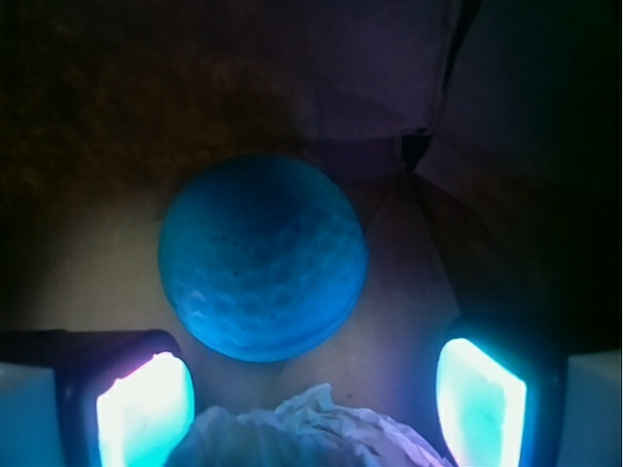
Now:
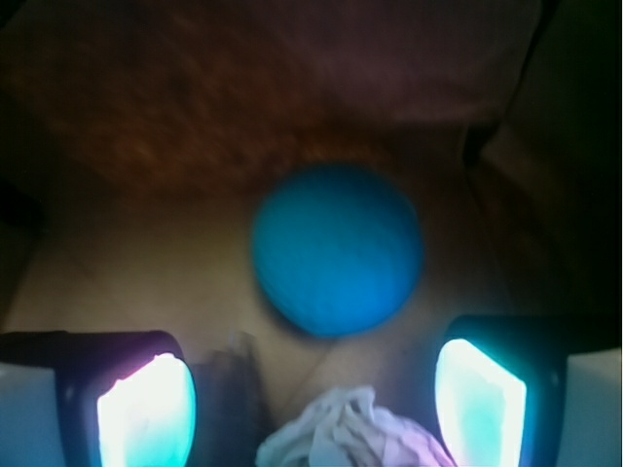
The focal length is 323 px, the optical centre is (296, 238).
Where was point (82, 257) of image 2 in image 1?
out of view
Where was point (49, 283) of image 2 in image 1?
out of view
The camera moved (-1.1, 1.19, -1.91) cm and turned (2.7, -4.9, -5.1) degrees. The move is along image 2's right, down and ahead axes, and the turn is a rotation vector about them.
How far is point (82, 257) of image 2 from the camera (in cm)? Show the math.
In image 1: out of view, so can't triangulate
Estimated depth ≈ 10.7 cm
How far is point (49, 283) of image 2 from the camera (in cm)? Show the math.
In image 1: out of view, so can't triangulate
Estimated depth ≈ 10.4 cm
